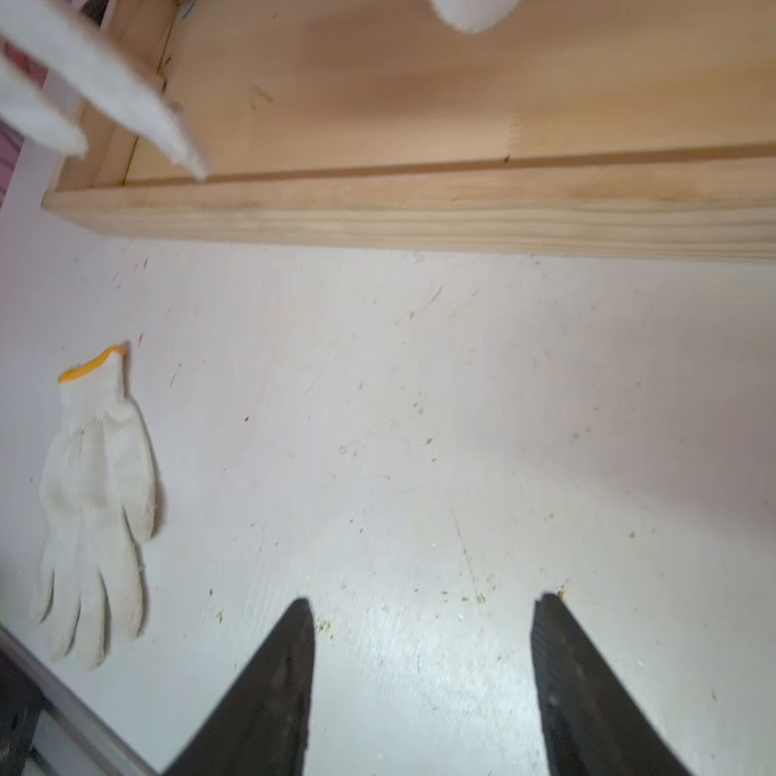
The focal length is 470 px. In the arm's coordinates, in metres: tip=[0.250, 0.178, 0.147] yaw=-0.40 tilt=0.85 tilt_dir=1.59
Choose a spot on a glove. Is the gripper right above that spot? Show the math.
Glove: pixel (98, 481)
Spot straight below the gripper: (556, 558)
Error right in the picture ≈ -0.334 m
Error up in the picture ≈ 0.033 m
Picture right, in the arm's axes = (cos(yaw), sin(yaw)) = (cos(-0.40), sin(-0.40)) = (0.921, -0.389)
Picture up, in the arm's axes = (-sin(yaw), cos(yaw)) = (0.389, 0.921)
Move = error right × picture right + error up × picture up = -0.334 × (0.921, -0.389) + 0.033 × (0.389, 0.921) = (-0.295, 0.160) m
New position = tip + move = (0.250, 0.178) + (-0.295, 0.160) = (-0.045, 0.338) m
Distance to move = √((-0.295)² + 0.160²) = 0.336 m
Lined up (within 0.02 m)? 0.336 ≥ 0.02, so no
